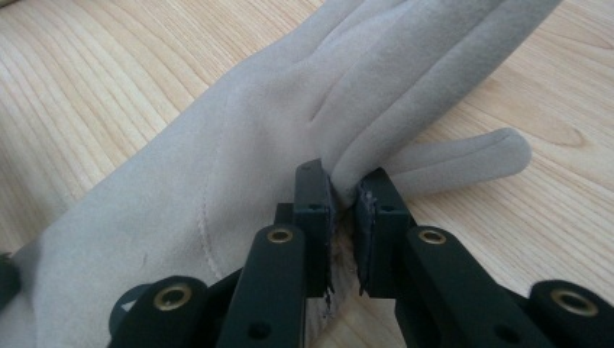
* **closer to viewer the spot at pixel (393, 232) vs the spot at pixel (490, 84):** The spot at pixel (393, 232).
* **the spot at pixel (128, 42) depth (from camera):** 16.6 cm.
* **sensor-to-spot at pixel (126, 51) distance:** 16.3 cm.
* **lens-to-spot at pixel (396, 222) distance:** 7.3 cm.
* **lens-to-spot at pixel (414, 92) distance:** 7.3 cm.
